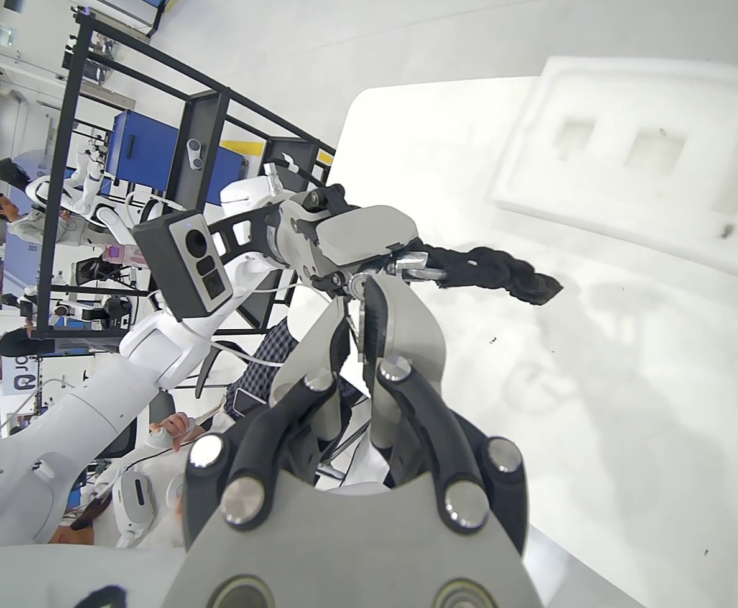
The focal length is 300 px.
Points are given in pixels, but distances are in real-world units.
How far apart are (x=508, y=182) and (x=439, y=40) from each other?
4.284 ft

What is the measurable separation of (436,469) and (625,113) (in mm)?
474

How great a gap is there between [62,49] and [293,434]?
680.7 centimetres

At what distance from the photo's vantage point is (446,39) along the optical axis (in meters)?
1.213

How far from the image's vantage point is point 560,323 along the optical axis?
393mm

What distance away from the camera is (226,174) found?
2098 millimetres

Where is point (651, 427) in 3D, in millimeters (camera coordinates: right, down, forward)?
(330, 145, 327)

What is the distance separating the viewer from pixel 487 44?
109.7 centimetres

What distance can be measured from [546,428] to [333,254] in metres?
0.403

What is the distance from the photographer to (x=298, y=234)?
8.71 inches

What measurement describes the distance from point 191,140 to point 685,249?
1.231 m

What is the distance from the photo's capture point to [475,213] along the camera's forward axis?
0.470 metres

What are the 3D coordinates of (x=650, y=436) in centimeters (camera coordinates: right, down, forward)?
(33.0, 15.6, 32.8)

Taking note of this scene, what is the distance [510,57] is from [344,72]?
0.966 m

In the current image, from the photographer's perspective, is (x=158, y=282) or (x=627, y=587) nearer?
(x=158, y=282)

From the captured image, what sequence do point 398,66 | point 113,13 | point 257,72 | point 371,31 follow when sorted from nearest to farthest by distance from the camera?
point 398,66, point 371,31, point 257,72, point 113,13

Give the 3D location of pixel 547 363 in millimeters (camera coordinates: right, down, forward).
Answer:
(242, 82, 401)

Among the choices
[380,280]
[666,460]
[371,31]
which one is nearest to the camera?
[380,280]

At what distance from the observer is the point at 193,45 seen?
11.063 feet

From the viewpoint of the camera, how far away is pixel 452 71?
118.8 centimetres

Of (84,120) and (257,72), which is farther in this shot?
(84,120)

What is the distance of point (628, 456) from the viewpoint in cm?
34.0

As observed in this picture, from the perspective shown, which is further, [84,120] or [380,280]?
[84,120]
